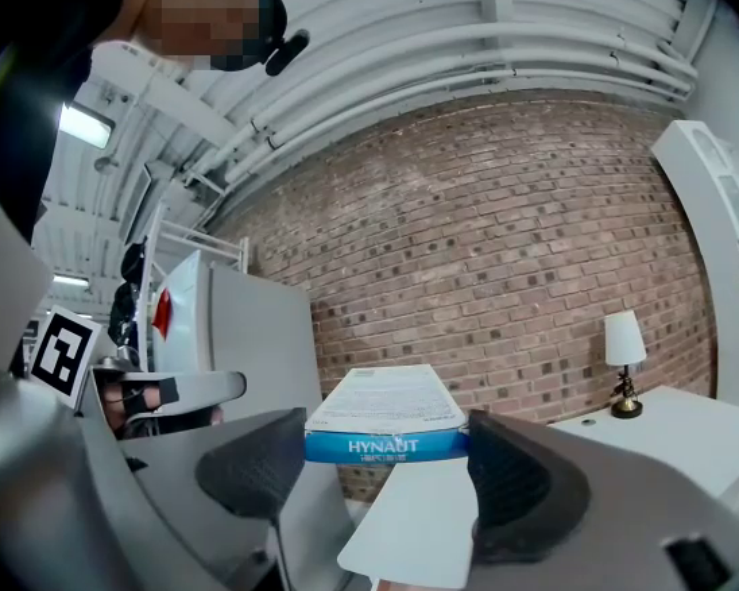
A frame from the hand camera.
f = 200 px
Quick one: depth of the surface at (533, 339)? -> roughly 61.9 centimeters
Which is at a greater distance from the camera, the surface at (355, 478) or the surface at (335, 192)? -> the surface at (335, 192)
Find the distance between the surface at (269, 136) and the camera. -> roughly 105.6 centimeters
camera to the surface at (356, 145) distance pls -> roughly 111.5 centimeters
